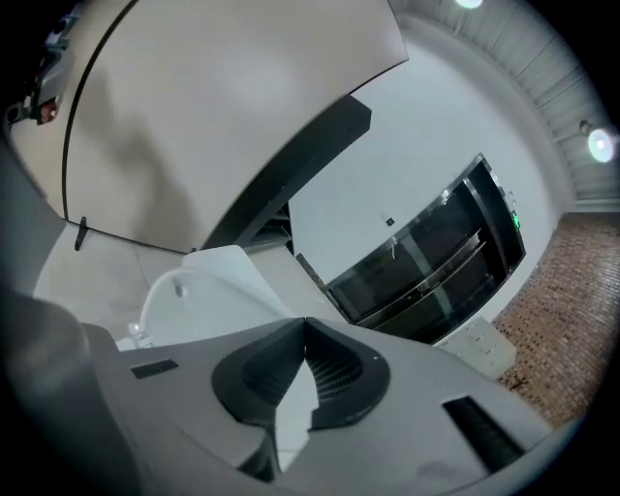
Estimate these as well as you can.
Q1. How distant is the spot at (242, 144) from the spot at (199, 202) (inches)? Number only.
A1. 14.0

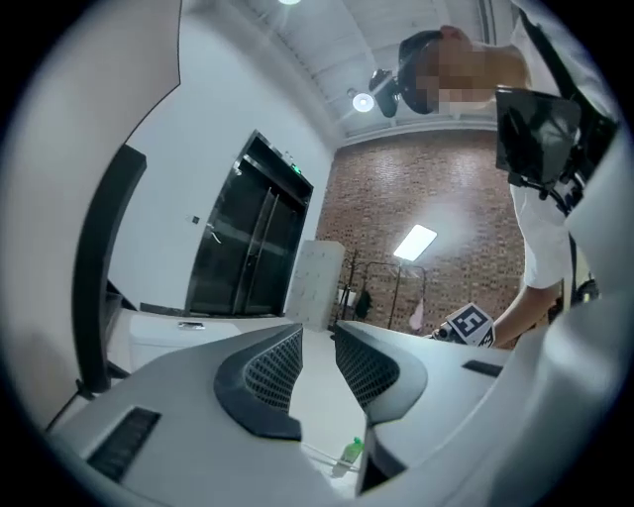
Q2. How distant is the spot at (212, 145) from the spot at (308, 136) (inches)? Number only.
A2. 103.0

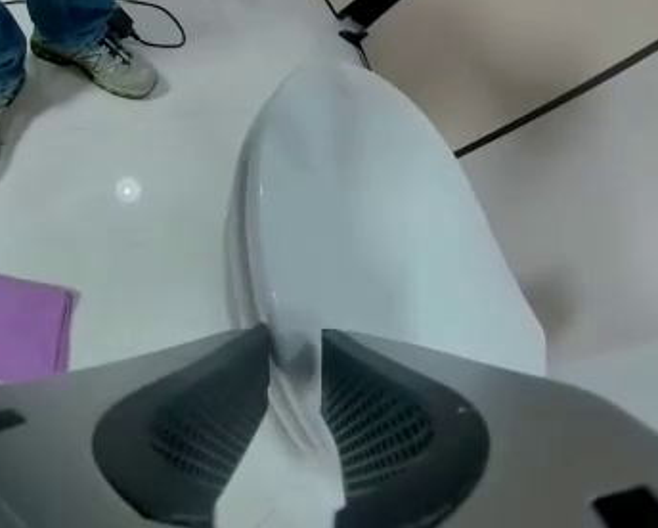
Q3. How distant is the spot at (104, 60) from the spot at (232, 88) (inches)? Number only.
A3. 12.9

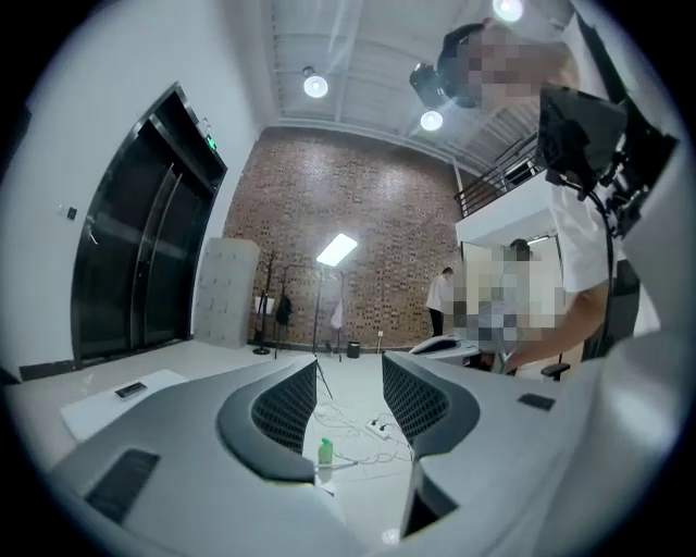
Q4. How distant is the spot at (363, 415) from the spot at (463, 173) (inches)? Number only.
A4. 254.4

